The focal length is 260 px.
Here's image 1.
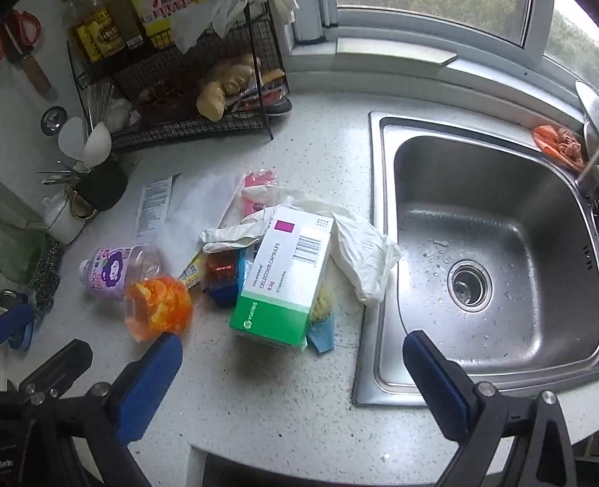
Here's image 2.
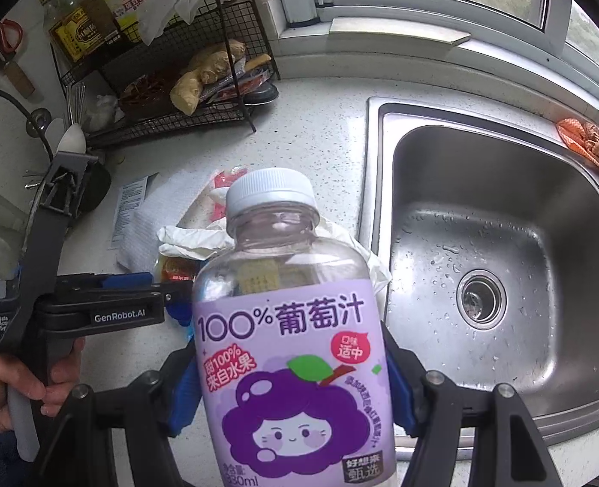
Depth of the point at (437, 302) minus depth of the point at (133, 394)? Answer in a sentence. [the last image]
The front-to-back separation from the point at (133, 394) back to the point at (437, 302) is 316 mm.
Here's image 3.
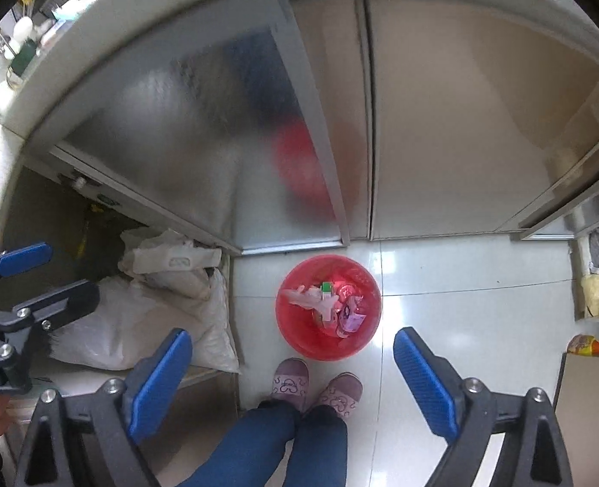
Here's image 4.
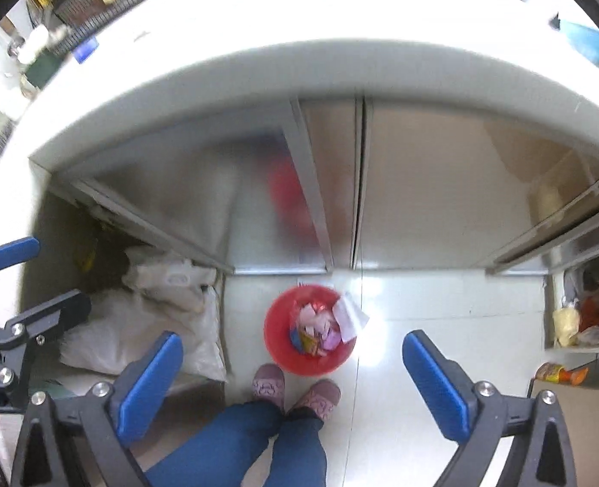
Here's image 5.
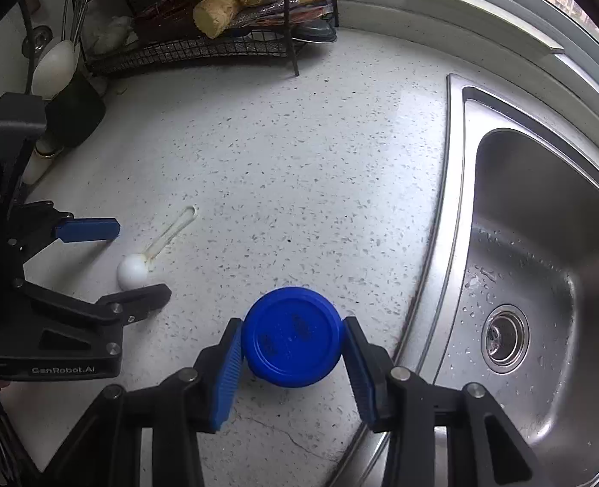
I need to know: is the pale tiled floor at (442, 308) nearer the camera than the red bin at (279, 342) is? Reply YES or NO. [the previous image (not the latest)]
NO.
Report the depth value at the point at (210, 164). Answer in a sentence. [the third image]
The point at (210, 164) lies at roughly 319 mm from the camera.
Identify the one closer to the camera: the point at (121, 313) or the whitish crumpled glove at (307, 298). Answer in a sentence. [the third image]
Of the whitish crumpled glove at (307, 298) and the point at (121, 313), the one nearer the lens is the point at (121, 313).
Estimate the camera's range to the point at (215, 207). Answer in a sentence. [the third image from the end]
From the look of it, the point at (215, 207) is 458 mm from the camera.
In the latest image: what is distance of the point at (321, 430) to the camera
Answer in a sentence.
Measured from the camera, the point at (321, 430) is 121 mm away.
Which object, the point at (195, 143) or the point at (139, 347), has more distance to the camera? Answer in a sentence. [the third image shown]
Of the point at (195, 143) and the point at (139, 347), the one with the larger depth is the point at (139, 347).
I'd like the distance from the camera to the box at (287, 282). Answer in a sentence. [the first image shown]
The distance from the camera to the box at (287, 282) comes out to 202 mm.
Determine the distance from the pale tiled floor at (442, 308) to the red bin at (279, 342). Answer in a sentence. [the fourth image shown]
The real-world distance between the pale tiled floor at (442, 308) and the red bin at (279, 342) is approximately 541 mm.
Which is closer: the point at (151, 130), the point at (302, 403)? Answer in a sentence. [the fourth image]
Depth-wise, of the point at (151, 130) and the point at (302, 403), the nearer is the point at (151, 130).
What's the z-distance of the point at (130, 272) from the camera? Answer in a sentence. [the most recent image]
The point at (130, 272) appears at a camera distance of 159 mm.
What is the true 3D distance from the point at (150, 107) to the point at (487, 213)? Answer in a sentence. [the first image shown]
Going straight from the point at (150, 107) to the point at (487, 213) covers 707 mm.
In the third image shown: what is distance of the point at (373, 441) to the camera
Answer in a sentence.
From the look of it, the point at (373, 441) is 583 mm from the camera.
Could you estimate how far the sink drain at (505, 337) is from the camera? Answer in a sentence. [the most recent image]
The sink drain at (505, 337) appears at a camera distance of 292 mm.
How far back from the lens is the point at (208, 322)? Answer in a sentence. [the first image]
The z-distance from the camera to the point at (208, 322) is 256 mm.
